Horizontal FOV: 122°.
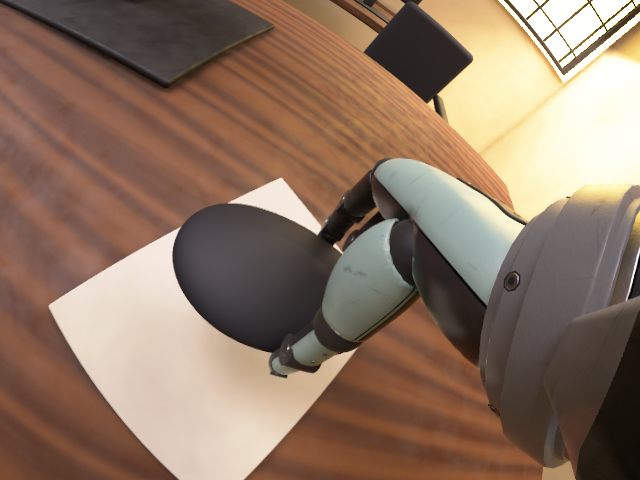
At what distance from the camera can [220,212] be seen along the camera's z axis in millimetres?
178

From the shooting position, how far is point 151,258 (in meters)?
0.23

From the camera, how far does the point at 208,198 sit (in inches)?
11.30

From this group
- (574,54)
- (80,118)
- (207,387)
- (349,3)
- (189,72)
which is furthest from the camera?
(574,54)

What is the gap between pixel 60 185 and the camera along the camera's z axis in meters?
0.20

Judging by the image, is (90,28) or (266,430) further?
(90,28)

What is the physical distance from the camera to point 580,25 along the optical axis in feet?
4.43

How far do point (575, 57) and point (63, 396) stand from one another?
10.568 feet

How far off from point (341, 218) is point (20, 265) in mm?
257

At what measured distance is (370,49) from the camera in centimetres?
125.2

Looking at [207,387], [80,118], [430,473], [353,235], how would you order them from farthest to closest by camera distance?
[430,473] > [80,118] > [207,387] > [353,235]

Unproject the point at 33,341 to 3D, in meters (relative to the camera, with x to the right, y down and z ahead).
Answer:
(-0.213, 0.075, 0.142)

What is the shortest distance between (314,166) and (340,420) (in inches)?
12.18

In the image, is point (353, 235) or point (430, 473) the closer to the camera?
point (353, 235)

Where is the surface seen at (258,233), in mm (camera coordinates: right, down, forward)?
(-36, -4, 174)

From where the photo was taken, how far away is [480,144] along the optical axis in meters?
2.59

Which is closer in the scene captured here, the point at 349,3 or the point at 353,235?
the point at 353,235

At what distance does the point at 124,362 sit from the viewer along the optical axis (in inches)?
6.97

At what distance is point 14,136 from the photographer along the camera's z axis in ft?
0.59

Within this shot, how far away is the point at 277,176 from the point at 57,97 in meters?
0.29

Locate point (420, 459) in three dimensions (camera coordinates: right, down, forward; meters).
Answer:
(0.116, 0.254, 0.271)

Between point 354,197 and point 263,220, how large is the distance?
5.9 centimetres

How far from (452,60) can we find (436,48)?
98mm
